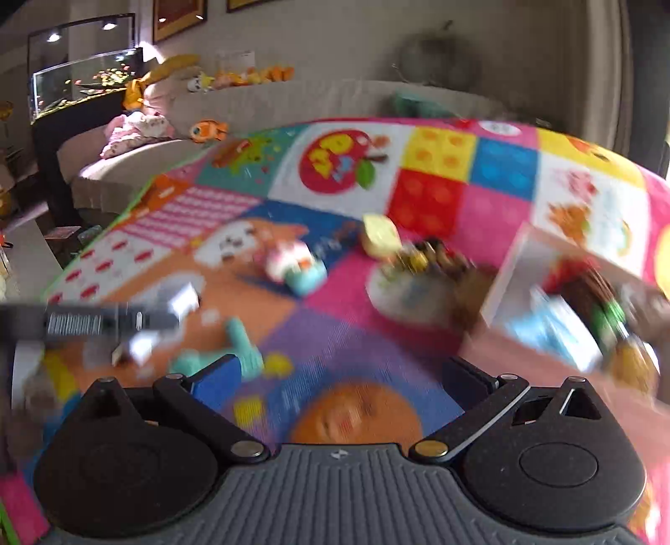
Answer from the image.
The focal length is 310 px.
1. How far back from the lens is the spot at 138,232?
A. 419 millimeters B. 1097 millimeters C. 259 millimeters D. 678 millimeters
A.
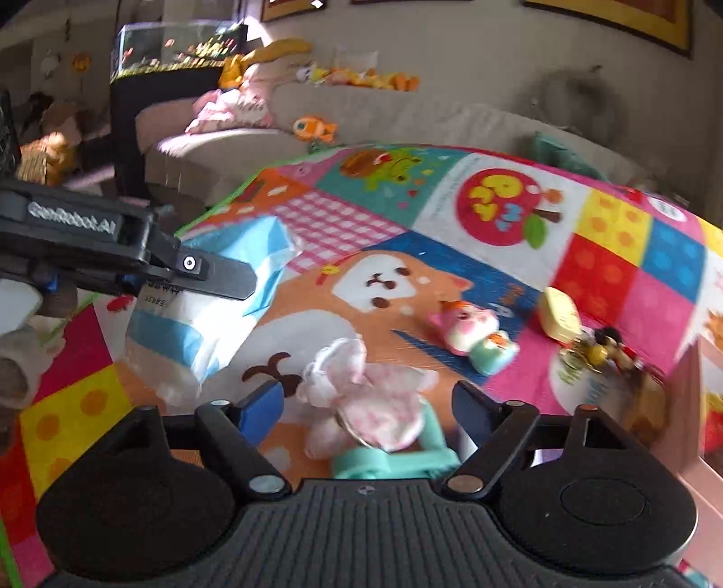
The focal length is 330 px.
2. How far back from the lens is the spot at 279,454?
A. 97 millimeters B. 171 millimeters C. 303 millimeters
B.
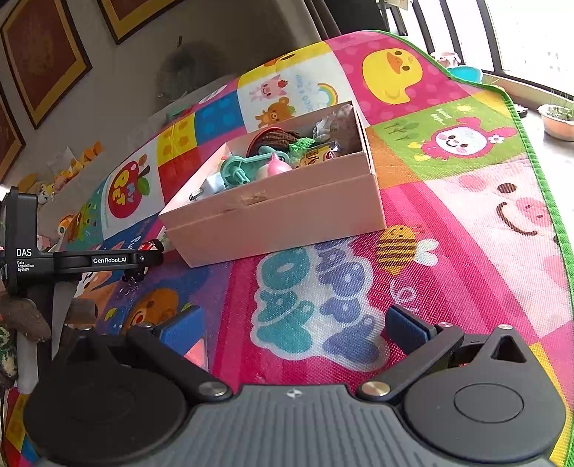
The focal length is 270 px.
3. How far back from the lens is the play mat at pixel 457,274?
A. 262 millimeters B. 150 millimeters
B.
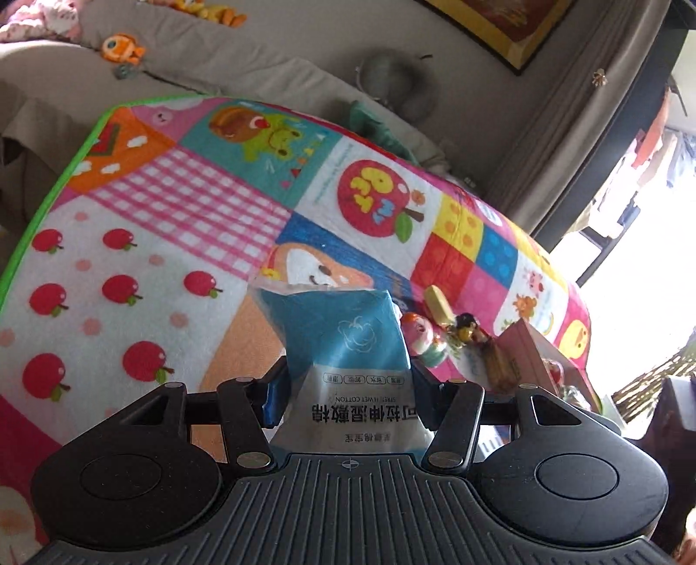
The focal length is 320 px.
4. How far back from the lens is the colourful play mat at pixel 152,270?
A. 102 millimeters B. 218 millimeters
B.
